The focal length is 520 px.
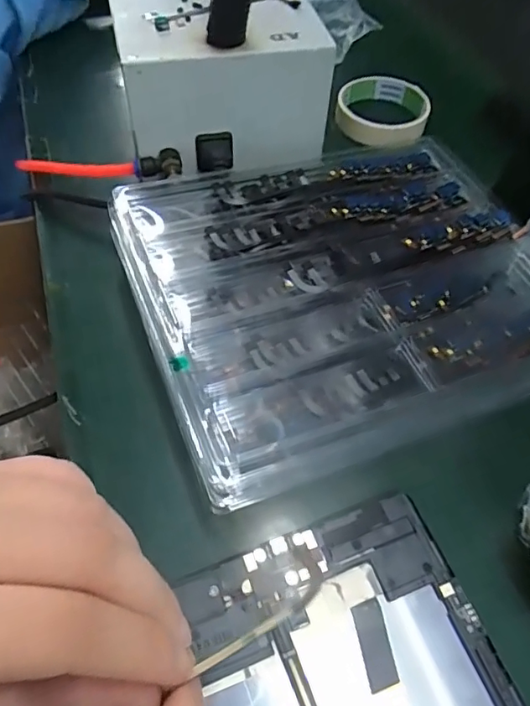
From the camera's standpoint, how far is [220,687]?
0.733 ft

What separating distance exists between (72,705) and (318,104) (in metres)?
0.41

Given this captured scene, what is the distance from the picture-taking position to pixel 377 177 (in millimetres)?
401

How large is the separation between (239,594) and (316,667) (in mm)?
45

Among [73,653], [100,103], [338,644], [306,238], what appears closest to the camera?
[73,653]

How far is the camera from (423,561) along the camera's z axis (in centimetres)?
25.2

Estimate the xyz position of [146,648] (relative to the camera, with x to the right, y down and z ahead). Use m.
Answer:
(-0.032, 0.079, 0.138)

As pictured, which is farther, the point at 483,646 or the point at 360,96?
the point at 360,96

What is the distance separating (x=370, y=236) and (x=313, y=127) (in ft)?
0.42

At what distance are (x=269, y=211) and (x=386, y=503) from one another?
210 mm

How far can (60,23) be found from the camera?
0.59 m

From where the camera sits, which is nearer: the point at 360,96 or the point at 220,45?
the point at 220,45

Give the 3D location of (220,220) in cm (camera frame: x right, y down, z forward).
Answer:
(-3.0, -9.1, 35.2)

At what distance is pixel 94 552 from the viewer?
0.464 ft

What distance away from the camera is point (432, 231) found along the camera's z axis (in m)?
0.37

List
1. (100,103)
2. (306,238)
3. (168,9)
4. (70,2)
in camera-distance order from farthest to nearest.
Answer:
(70,2), (100,103), (168,9), (306,238)

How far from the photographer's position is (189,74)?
37.2 centimetres

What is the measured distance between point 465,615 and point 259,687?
0.10 meters

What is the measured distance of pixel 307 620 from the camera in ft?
0.78

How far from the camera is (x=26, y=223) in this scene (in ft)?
2.12

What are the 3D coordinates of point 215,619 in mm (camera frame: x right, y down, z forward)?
(-23, 121, 235)

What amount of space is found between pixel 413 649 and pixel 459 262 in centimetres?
24.2
